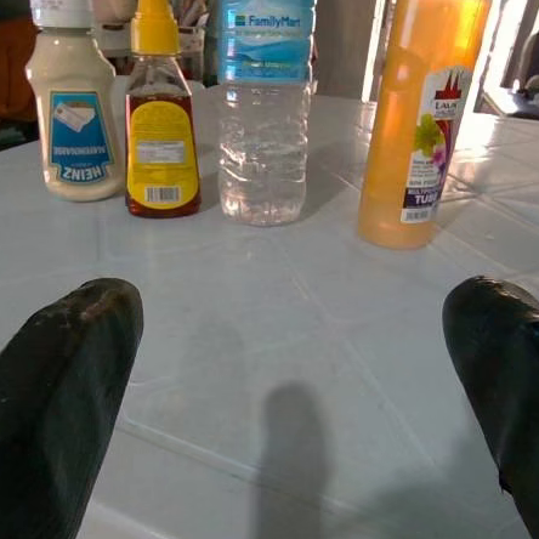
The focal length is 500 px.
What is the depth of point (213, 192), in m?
0.406
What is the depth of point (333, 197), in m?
0.415
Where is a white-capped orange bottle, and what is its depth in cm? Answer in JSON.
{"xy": [437, 29], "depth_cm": 26.8}
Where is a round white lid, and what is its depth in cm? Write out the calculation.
Pixel: (55, 11)
Edges: (32, 10), (91, 10)
Apparent size = 91 − 32 = 59 px
Real size ≈ 3.7 cm
Distance = focal length × real size / apparent size = 500 × 3.7 / 59 = 31.4 cm
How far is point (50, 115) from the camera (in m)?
0.343
